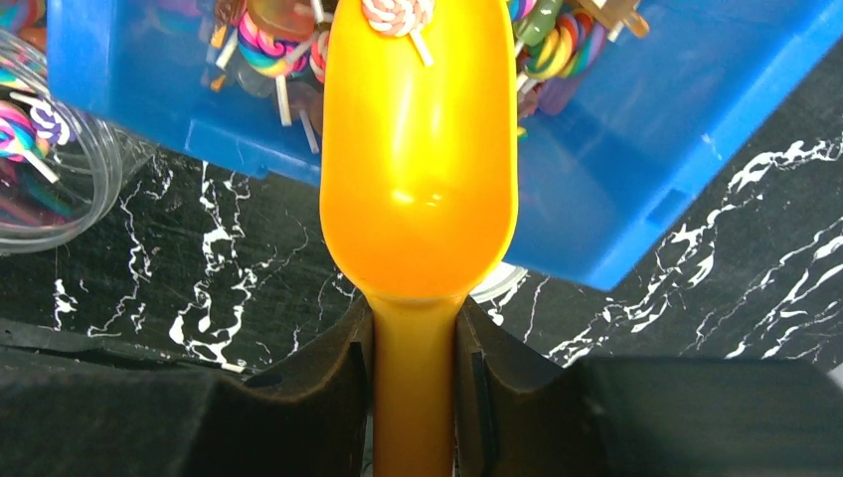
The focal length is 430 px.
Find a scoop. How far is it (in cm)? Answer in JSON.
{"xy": [420, 188], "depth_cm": 14.7}
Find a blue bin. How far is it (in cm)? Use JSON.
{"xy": [683, 88], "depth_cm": 11.4}
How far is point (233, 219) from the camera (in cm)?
23.5
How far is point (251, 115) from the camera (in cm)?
16.0
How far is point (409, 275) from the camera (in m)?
0.125
